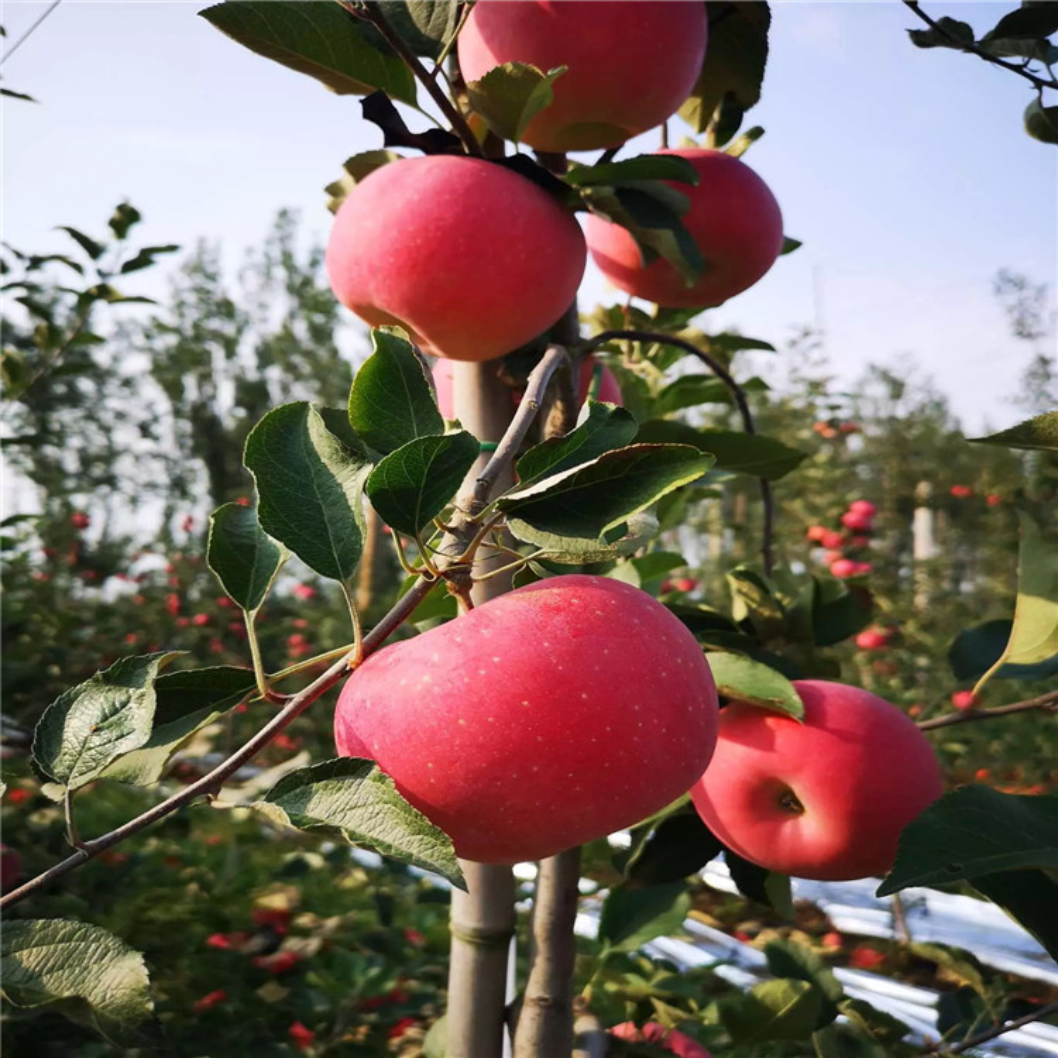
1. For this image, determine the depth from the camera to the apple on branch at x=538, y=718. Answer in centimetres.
About 36.0cm.
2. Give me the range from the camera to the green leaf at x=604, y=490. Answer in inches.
Looks like 14.0in.
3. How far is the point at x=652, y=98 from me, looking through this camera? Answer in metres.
Depth: 0.521m.
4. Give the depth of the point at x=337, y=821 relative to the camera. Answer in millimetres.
Looks like 326mm.
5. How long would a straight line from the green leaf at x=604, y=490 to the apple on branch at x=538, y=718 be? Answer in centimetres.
approx 5.6cm
